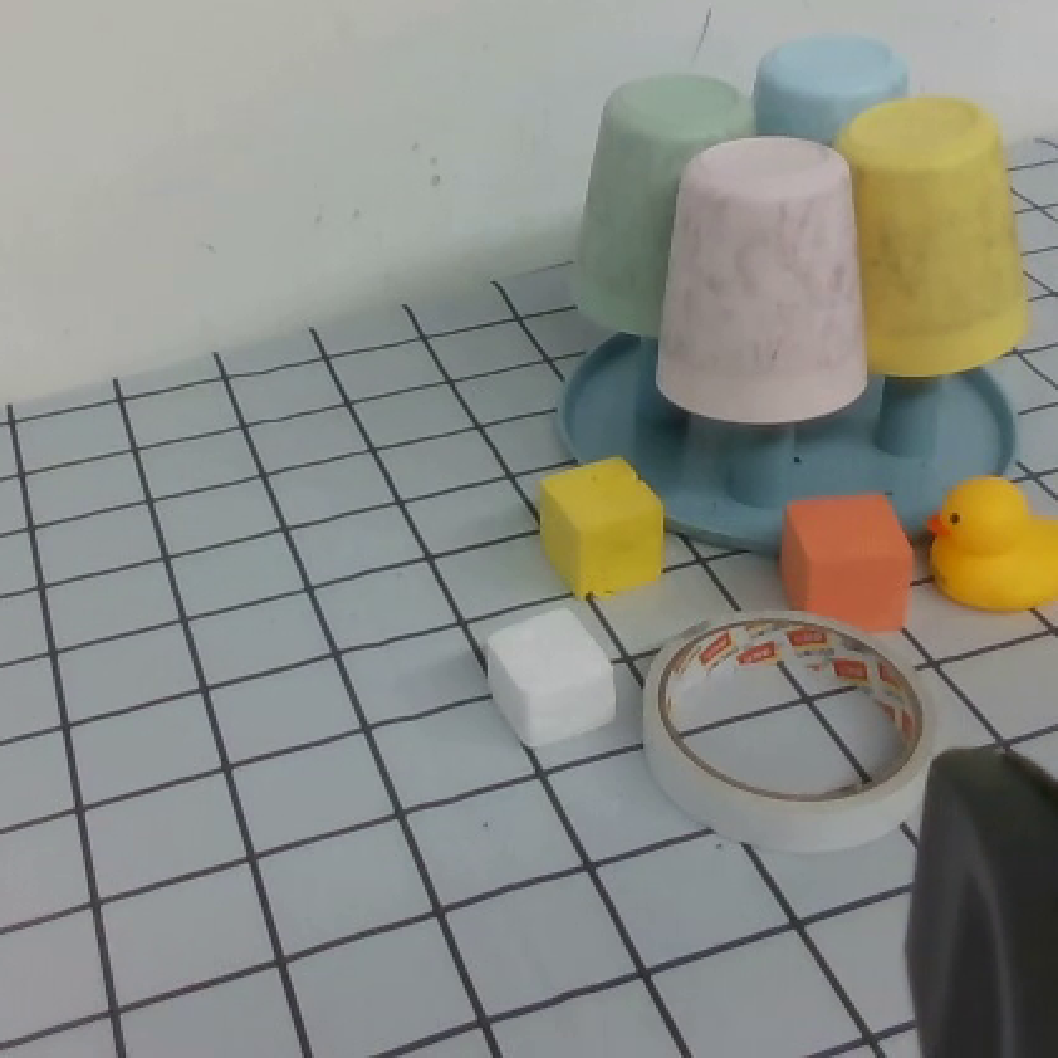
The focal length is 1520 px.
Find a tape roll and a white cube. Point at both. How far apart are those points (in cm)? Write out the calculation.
Tape roll: pixel (848, 818), depth ≈ 45.4 cm
White cube: pixel (551, 687), depth ≈ 48.1 cm
Gap in the image plane ≈ 9.2 cm
Depth gap = 48.1 − 45.4 = 2.7 cm
Distance = √(gap in the image plane² + depth gap²) = √(9.2² + 2.7²) = 9.6 cm
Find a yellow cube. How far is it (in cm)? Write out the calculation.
Pixel: (601, 511)
Edge pixels: (586, 465), (620, 589)
Span in the image = √((620 − 586)² + (589 − 465)²) = 129 px
True span ≈ 4.6 cm
Distance = focal length × true span / span in the image = 1520 × 4.6 / 129 = 54.2 cm
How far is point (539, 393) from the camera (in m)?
0.661
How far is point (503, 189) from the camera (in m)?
0.720
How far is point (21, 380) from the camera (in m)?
0.668
